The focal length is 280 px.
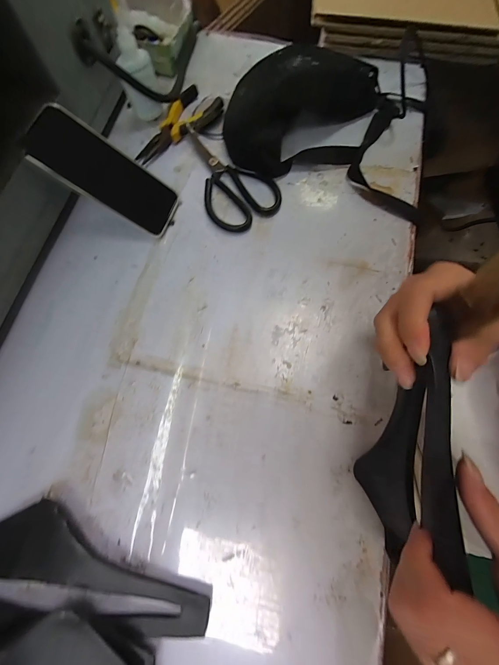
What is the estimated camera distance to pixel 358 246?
36.9 cm

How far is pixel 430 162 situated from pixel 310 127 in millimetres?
635

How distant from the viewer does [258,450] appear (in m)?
0.302

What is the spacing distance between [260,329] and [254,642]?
299 millimetres

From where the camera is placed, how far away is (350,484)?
0.291 meters

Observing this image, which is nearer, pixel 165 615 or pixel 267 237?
pixel 165 615

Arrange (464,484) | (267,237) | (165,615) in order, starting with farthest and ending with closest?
(267,237) > (165,615) > (464,484)

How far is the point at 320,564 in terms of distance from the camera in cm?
27.2

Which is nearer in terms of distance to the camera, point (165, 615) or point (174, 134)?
point (165, 615)

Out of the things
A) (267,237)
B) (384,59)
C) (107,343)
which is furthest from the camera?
(384,59)

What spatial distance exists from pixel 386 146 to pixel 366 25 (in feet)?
0.636

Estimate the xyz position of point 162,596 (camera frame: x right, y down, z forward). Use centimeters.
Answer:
(-8.0, 24.2, 25.5)

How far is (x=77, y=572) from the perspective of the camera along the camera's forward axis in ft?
0.823

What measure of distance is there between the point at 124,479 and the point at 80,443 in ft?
0.206

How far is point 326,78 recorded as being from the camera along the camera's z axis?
37.9 cm

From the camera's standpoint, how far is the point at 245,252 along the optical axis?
371 millimetres

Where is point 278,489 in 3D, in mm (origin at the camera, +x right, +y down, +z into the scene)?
(31, 165, 293)

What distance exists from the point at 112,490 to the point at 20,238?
0.302 metres

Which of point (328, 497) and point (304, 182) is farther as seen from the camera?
point (304, 182)

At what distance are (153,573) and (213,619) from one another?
6.8cm

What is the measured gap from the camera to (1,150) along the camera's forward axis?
0.293 meters

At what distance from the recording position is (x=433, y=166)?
0.847 metres

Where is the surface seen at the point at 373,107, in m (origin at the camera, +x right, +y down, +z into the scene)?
(0.190, -0.345, 0.426)
